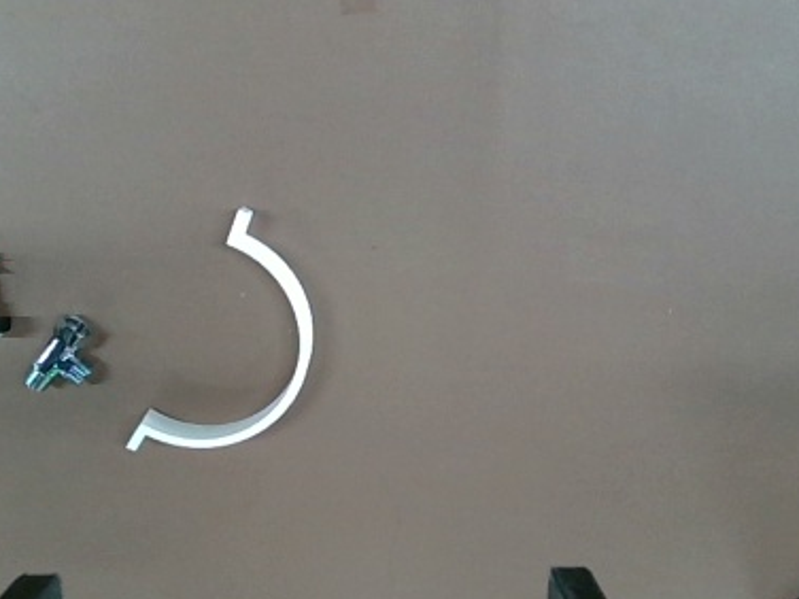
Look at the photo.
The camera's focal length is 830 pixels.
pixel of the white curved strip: column 307, row 330
